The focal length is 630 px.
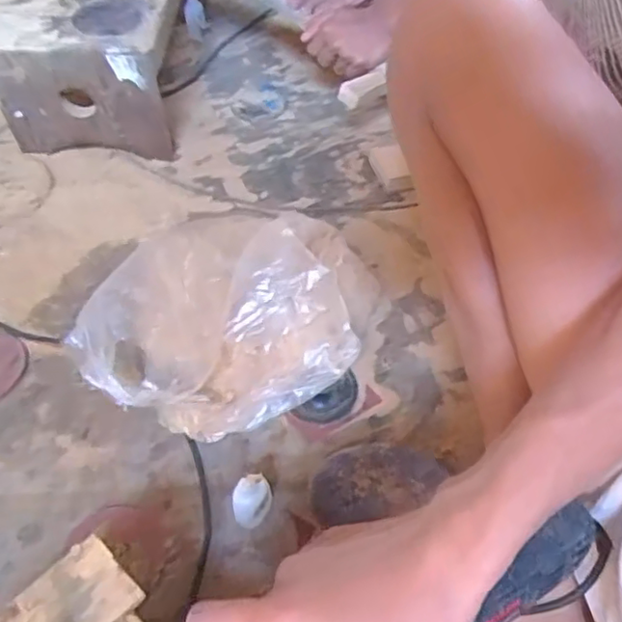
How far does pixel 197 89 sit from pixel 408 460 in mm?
739

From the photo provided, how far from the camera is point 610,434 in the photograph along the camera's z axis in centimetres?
30.6

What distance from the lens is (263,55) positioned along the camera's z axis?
1.131 metres

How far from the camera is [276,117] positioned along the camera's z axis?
1.029m

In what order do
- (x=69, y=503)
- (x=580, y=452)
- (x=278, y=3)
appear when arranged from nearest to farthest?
(x=580, y=452)
(x=69, y=503)
(x=278, y=3)

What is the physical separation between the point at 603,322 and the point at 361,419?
400 mm

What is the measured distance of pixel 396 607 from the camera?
0.294m

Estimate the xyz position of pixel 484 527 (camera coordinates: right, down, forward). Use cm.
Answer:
(8.3, 10.3, 30.0)

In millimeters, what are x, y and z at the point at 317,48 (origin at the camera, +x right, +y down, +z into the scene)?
(10, -383, 913)

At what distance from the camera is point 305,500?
2.161 feet

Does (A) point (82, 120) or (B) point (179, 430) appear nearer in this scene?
(B) point (179, 430)

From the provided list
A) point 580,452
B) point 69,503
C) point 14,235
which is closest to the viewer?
point 580,452

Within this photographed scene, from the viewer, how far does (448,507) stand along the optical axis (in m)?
0.310

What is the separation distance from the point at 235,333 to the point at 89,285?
0.253 m

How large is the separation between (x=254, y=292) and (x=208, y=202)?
26.8 centimetres

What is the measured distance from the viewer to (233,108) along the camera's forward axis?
1038 mm

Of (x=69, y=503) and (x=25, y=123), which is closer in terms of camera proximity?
(x=69, y=503)

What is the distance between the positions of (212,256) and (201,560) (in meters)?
0.339

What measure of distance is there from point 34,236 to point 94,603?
539mm

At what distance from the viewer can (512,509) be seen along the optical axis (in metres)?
0.300

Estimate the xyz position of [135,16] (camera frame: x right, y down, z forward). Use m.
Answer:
(-0.228, -0.384, 0.830)

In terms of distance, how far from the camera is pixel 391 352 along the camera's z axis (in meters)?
0.759

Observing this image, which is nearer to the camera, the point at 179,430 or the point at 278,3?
the point at 179,430
